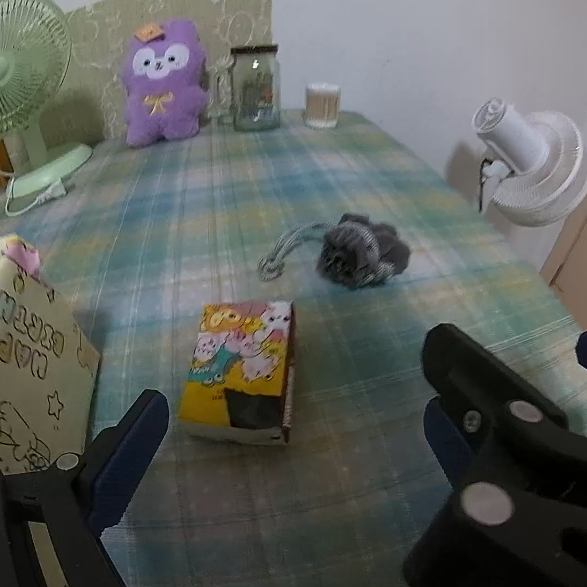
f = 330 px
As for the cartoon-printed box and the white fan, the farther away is the white fan.
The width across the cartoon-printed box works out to 5.1 centimeters.
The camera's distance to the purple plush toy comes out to 38.6 centimeters.
